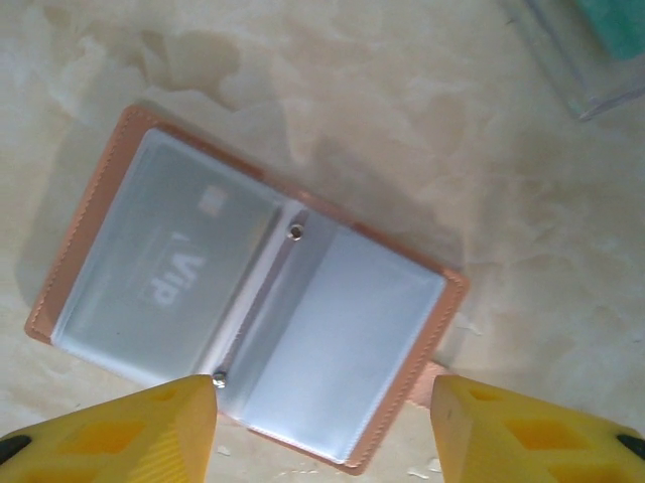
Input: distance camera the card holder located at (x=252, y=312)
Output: 6.4 inches.
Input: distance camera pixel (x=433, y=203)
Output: 6.8 inches.
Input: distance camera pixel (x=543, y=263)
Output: 7.1 inches.
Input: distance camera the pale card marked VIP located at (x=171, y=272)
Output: 6.2 inches.
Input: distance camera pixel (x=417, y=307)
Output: 6.7 inches.
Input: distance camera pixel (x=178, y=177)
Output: 6.0 inches.
